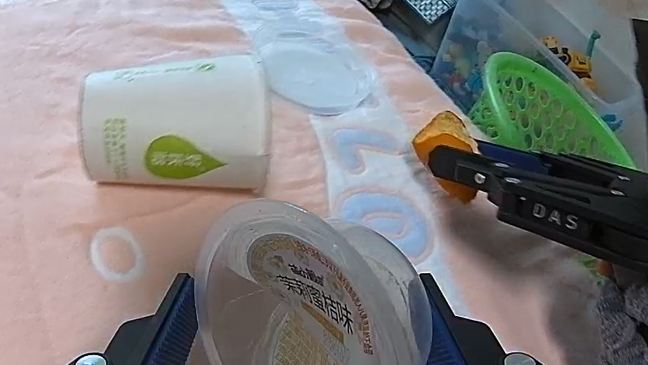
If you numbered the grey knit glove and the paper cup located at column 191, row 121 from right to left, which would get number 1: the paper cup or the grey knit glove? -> the grey knit glove
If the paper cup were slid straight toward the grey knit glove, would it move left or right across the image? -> right
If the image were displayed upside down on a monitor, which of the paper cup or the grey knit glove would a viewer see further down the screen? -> the paper cup
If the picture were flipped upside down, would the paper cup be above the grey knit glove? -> no
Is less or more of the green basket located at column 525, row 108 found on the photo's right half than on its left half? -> more
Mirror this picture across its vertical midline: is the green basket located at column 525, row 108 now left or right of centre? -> left
